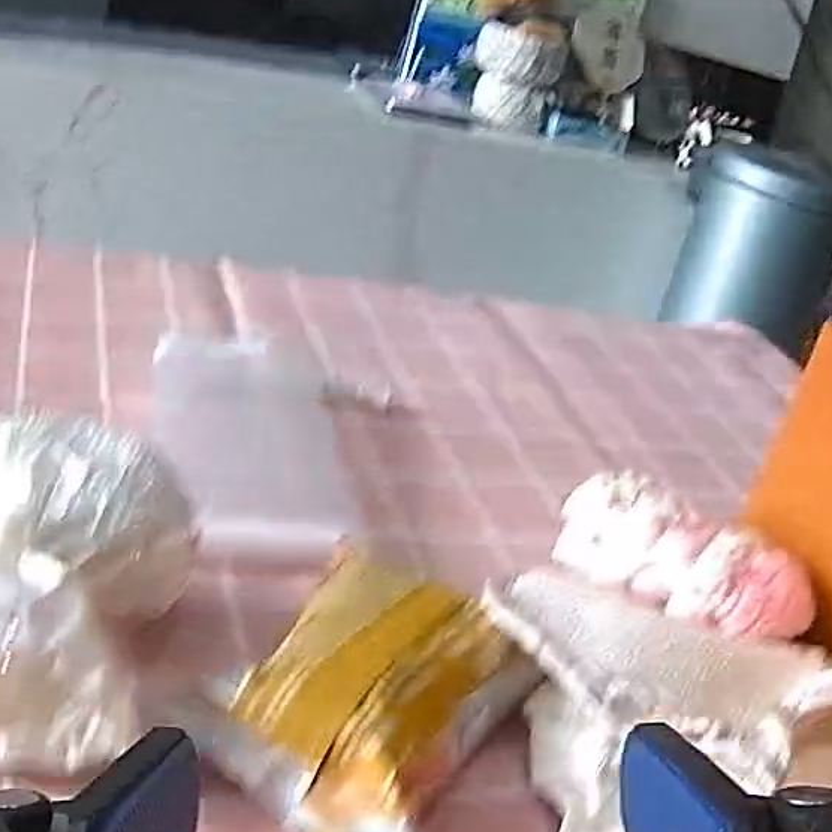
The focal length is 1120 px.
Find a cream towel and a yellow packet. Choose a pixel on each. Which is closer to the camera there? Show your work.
Cream towel: pixel (687, 681), depth ~ 33.3 cm
Yellow packet: pixel (376, 698), depth ~ 29.4 cm
Comparison: 29.4 < 33.3
Answer: yellow packet
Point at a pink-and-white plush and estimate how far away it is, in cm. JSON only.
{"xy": [683, 555], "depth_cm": 37.3}
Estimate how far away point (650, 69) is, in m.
1.83
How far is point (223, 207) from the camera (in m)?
1.57
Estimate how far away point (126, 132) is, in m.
1.48
